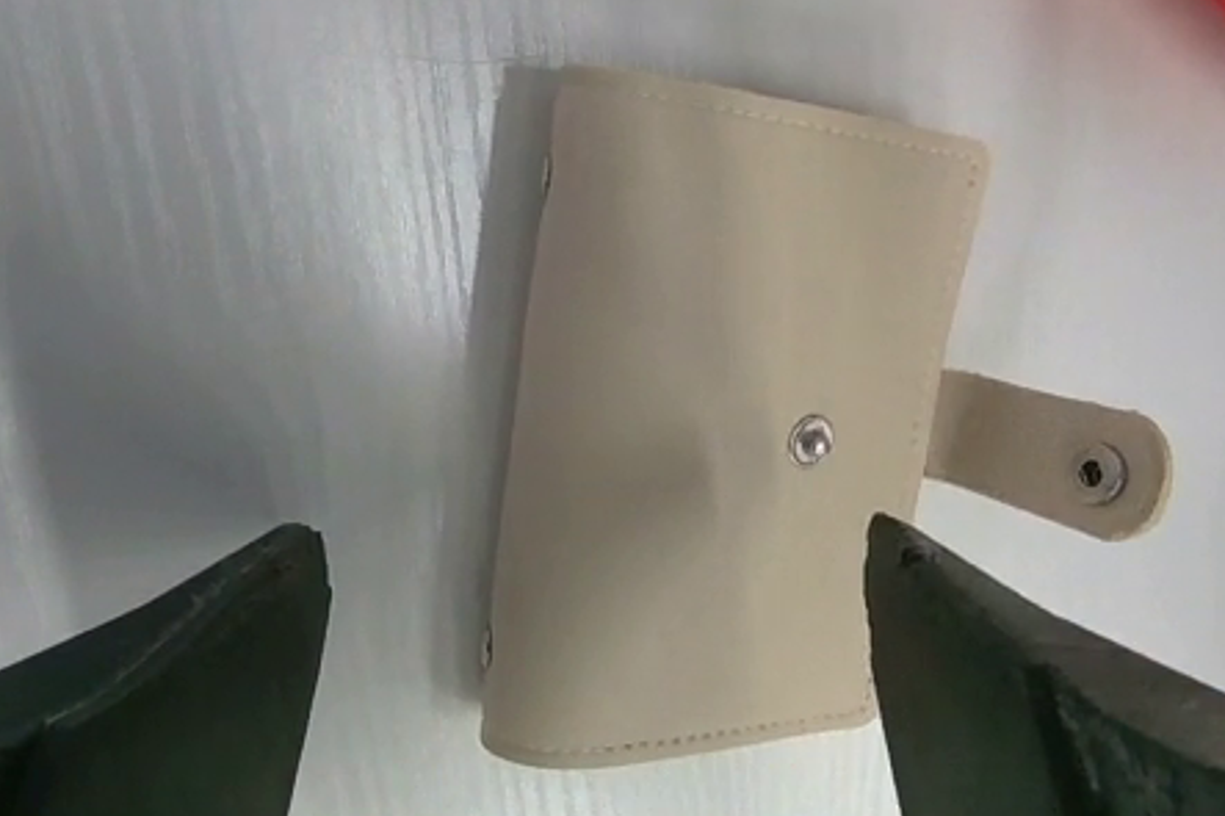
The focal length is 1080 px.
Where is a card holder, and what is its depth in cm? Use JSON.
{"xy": [739, 394], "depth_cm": 16.6}
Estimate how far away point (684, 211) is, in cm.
15.4
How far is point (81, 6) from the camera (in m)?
0.13
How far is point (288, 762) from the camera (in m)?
0.13
